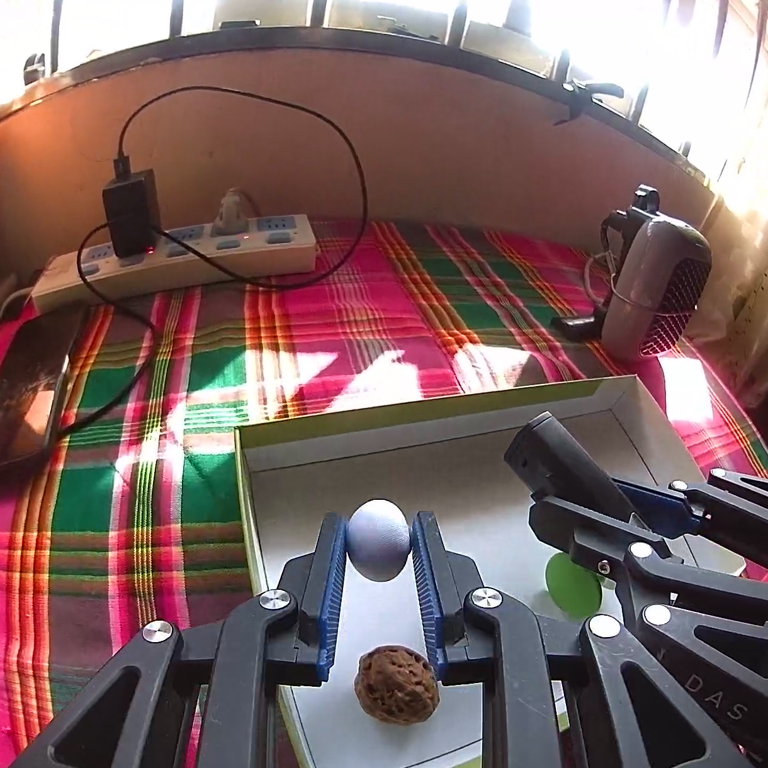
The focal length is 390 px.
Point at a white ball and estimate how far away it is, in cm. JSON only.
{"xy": [375, 530], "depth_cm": 11.0}
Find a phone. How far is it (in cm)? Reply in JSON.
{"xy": [46, 348], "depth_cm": 19.4}
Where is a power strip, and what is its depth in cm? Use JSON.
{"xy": [277, 245], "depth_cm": 27.2}
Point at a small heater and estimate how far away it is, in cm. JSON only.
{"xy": [661, 269], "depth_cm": 20.9}
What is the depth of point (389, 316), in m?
0.266
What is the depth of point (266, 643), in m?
0.067
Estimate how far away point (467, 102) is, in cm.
29.3
